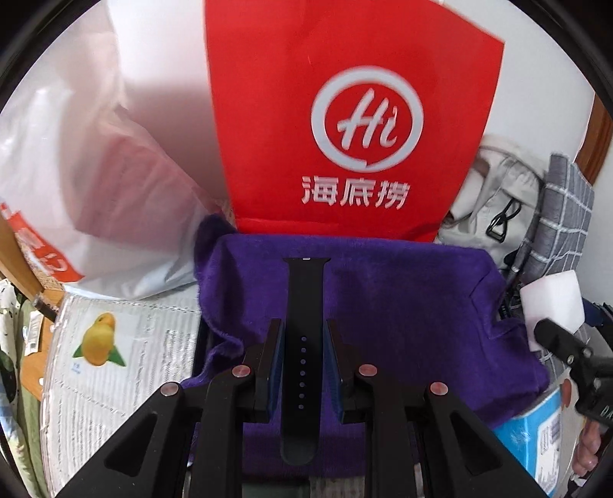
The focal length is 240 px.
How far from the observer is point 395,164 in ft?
0.56

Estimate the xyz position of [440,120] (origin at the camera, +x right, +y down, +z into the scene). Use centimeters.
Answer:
(10.7, -11.3, 13.3)

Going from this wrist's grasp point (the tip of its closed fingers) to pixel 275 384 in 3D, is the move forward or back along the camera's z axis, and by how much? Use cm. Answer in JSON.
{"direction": "back", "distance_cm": 5.3}

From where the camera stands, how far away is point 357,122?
0.14 meters

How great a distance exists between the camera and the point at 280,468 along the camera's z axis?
129 millimetres

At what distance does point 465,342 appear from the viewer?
0.20m

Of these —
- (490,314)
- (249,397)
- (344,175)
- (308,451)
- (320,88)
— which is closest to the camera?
(249,397)

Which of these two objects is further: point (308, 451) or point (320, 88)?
point (320, 88)

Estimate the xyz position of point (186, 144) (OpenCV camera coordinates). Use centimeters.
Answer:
(-14.7, -15.4, 24.4)

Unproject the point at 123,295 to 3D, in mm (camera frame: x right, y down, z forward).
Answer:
(-179, 29, 185)

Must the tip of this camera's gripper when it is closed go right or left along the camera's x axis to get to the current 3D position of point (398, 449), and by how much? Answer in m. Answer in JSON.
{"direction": "right", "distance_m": 0.024}

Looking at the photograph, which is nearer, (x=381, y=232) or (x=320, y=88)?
(x=320, y=88)

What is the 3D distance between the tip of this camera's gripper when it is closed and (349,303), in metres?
0.11

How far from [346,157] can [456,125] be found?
0.328 ft

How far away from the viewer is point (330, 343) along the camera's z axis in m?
0.10

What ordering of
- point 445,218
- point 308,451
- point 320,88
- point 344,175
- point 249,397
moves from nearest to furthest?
point 249,397, point 308,451, point 320,88, point 344,175, point 445,218

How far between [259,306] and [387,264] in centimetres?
14.1

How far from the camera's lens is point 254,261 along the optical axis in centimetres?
23.0

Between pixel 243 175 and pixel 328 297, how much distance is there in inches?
5.46

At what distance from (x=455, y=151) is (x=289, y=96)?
14.4 centimetres

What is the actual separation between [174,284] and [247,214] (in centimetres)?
10.3

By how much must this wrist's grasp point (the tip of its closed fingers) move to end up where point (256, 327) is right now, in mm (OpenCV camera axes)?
(-42, 21, 77)

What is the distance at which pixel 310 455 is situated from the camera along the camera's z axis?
91 millimetres

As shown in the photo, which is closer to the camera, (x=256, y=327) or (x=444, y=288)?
(x=256, y=327)

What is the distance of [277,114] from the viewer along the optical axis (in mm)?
139

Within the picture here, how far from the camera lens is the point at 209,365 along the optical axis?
146mm

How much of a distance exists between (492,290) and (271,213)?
26.7 centimetres
